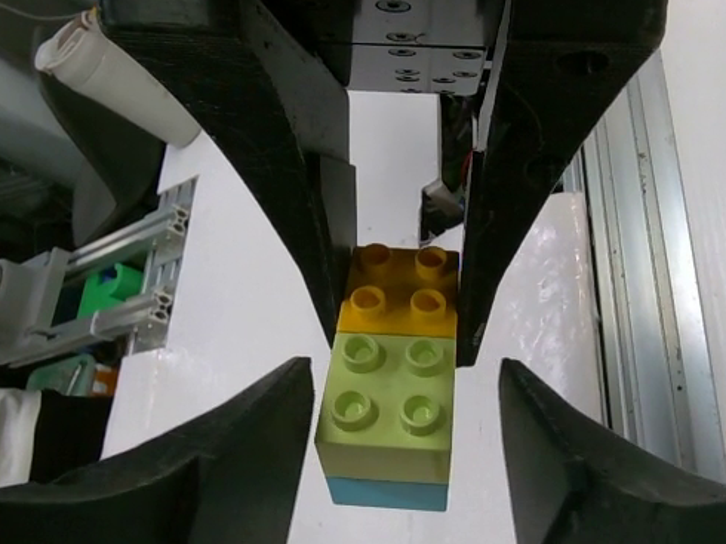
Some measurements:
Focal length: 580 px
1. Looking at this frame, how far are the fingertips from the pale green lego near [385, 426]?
1.9 centimetres
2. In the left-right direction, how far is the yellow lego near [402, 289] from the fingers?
0.1 centimetres to the left
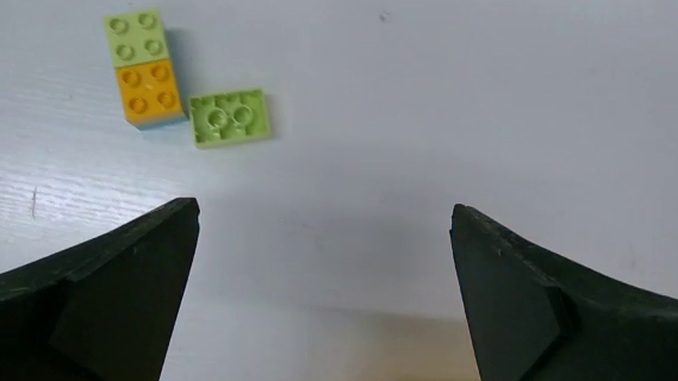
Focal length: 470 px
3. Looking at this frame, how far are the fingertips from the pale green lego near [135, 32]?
19.4 centimetres
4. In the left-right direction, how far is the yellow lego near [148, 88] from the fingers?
10.8 centimetres to the left
